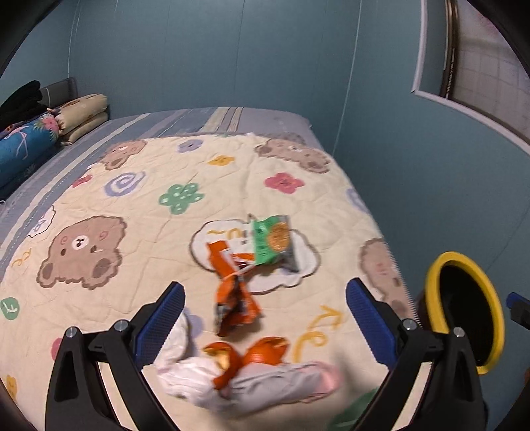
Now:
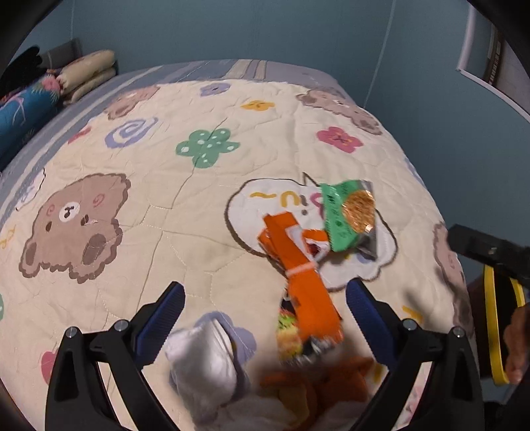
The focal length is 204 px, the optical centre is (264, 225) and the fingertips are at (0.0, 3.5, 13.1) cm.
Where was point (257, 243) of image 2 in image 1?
[209, 264]
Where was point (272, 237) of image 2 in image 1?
[213, 257]
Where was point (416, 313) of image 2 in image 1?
[334, 310]
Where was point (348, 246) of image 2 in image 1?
[268, 262]
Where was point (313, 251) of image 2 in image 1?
[240, 267]
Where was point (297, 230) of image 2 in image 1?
[227, 252]
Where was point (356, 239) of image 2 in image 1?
[275, 257]
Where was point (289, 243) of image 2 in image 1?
[221, 261]
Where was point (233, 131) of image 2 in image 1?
[201, 184]
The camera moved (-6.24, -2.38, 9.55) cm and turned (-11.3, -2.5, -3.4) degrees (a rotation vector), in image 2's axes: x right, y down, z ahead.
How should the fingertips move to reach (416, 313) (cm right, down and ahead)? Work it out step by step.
In image 1: (334, 310)
Lens distortion: too large to triangulate
Estimated depth ≈ 15.5 cm
Right of the camera ≈ 15.9 cm
Down from the camera ≈ 9.2 cm
Offset = (right, down, depth) - fingertips = (15.9, 9.2, 15.5) - (0.0, 3.5, 13.1) = (15.9, 5.7, 2.4) cm
Between the fingers? no
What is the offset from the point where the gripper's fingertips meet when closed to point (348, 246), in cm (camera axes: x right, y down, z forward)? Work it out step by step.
In image 1: (268, 262)
Lens distortion: too large to triangulate
Estimated depth ≈ 17.6 cm
Right of the camera ≈ 7.7 cm
Down from the camera ≈ 1.9 cm
Offset = (right, down, depth) - fingertips = (7.7, 1.9, 17.6) - (0.0, 3.5, 13.1) = (7.7, -1.6, 4.5) cm
Between the fingers? no
